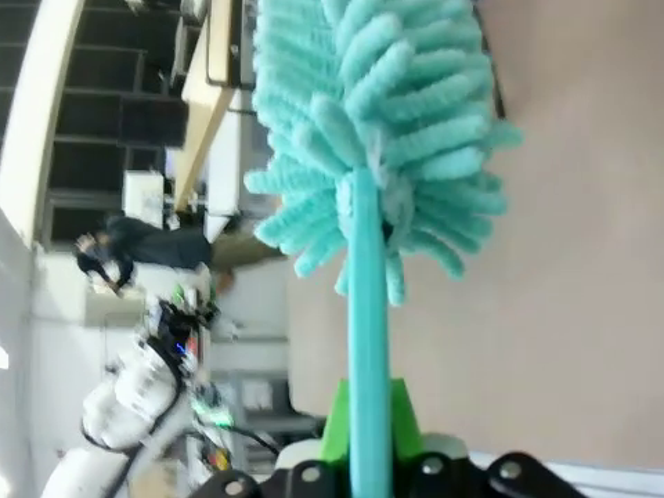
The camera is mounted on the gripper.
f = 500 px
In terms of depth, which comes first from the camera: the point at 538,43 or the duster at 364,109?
The duster at 364,109.
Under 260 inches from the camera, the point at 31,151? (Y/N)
Y.
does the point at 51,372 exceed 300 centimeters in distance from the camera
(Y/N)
Y.
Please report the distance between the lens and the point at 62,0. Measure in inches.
Its depth is about 208.5 inches.
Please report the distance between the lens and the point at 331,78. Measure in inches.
Estimated at 6.1 inches.
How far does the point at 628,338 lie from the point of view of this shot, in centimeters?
About 40.7 centimeters.
